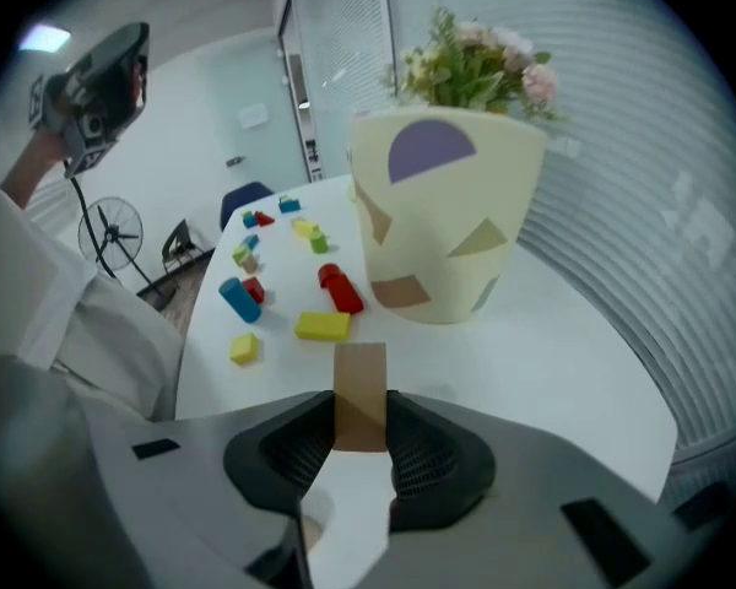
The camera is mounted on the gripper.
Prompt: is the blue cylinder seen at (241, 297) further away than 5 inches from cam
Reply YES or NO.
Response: YES.

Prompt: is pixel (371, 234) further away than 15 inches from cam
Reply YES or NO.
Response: NO.

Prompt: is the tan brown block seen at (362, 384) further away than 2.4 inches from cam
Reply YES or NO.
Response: YES.

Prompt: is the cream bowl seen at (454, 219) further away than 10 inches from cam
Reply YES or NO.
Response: NO.

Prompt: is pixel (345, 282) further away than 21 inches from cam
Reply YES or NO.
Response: NO.

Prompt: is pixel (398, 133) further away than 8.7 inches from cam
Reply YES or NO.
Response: NO.

